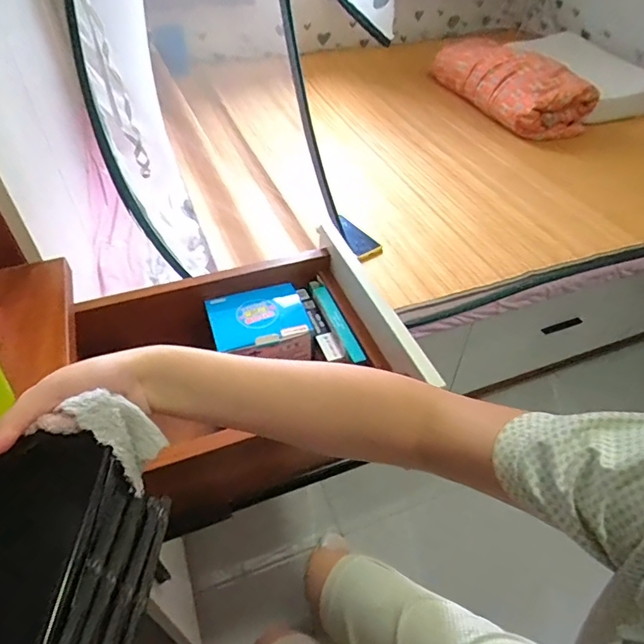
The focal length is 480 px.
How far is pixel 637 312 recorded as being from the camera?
1.366 m

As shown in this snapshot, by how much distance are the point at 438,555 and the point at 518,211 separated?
2.925 ft

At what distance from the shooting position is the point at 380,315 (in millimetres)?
595

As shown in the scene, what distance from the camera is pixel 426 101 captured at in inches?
66.28

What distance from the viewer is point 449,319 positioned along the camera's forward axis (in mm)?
1009

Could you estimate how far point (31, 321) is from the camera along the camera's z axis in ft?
1.747

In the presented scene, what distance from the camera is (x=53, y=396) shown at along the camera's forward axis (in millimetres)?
311

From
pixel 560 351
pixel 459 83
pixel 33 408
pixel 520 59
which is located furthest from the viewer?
pixel 459 83

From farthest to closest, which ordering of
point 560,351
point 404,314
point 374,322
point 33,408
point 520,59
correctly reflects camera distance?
point 520,59 > point 560,351 > point 404,314 > point 374,322 > point 33,408

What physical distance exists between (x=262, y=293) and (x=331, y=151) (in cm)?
84.4

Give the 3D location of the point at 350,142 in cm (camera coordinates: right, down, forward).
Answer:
(9.0, -56.1, 149.0)

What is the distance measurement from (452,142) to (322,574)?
131.4 centimetres

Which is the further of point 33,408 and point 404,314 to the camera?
point 404,314

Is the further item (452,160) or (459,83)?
(459,83)

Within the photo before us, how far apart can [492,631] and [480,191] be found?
1078 mm

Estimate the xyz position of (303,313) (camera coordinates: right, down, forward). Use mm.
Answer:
(-25, -12, 668)

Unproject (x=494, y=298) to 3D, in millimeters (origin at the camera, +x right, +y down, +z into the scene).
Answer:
(369, -51, 1024)

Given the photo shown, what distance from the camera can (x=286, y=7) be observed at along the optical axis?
640mm

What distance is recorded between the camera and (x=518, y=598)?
111.0 cm

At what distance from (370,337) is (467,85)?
4.792ft

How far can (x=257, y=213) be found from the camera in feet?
4.262

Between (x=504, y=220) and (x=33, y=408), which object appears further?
(x=504, y=220)

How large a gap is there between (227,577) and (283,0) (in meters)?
1.135
